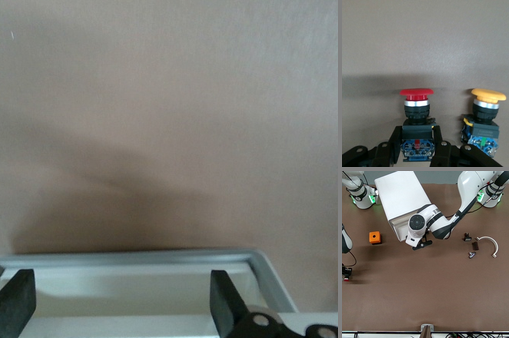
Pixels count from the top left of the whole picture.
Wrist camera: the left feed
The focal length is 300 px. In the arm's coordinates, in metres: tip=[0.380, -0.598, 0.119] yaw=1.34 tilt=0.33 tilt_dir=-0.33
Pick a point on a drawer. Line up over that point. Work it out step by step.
Drawer: at (124, 262)
Where the gripper would land: (134, 185)
Error right in the picture ≈ -0.010 m
Error up in the picture ≈ -0.078 m
Picture right, in the arm's axes = (cos(yaw), sin(yaw)) = (cos(1.34), sin(1.34)) = (0.229, 0.973)
Picture up, in the arm's axes = (-sin(yaw), cos(yaw)) = (-0.973, 0.229)
Move = error right × picture right + error up × picture up = -0.010 × (0.229, 0.973) + (-0.078) × (-0.973, 0.229) = (0.074, -0.028) m
Goal = tip + move = (0.380, -0.598) + (0.074, -0.028) = (0.454, -0.626) m
Length of the move = √(0.074² + (-0.028)²) = 0.079 m
Lined up before the move (within 0.02 m)? 0.079 ≥ 0.02, so no
